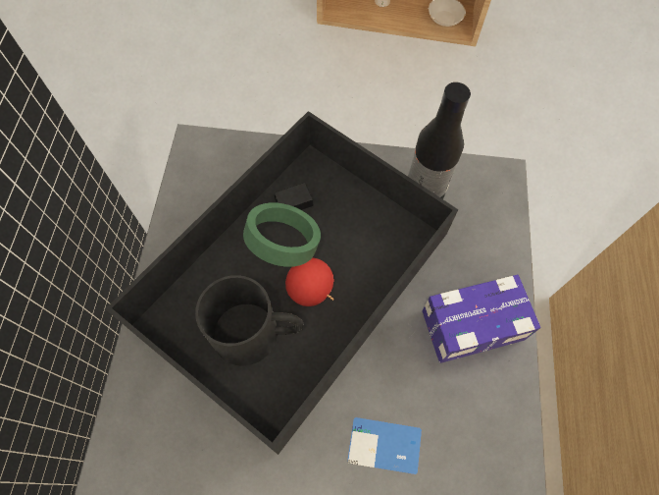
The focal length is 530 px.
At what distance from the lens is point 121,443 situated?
0.65m

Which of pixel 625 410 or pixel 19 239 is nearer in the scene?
pixel 19 239

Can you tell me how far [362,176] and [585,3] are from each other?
1.57m

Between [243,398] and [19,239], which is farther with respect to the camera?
[19,239]

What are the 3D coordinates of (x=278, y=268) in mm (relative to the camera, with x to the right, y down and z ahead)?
(-72, 29, 748)

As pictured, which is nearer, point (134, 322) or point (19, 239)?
point (134, 322)

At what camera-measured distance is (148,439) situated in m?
0.66

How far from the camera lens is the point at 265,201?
79.2cm

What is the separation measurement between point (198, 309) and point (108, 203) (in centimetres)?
55.0

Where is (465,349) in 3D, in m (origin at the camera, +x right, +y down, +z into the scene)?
(0.168, 0.125, 0.648)

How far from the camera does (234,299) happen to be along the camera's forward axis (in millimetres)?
697

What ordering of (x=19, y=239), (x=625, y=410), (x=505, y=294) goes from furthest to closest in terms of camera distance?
(x=625, y=410) > (x=19, y=239) > (x=505, y=294)

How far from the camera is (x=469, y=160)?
831 mm

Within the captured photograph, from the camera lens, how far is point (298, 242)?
30.12 inches

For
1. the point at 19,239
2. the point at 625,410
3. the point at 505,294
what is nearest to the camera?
the point at 505,294

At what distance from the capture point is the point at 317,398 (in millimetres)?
638

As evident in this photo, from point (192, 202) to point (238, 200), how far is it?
8.6cm

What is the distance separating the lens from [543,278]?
1.41 m

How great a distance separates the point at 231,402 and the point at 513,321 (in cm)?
36.6

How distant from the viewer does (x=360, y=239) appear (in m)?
0.77

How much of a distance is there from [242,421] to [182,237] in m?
0.24

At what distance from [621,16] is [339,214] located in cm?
165.6

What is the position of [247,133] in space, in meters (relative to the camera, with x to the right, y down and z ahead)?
(-0.129, -0.180, 0.847)
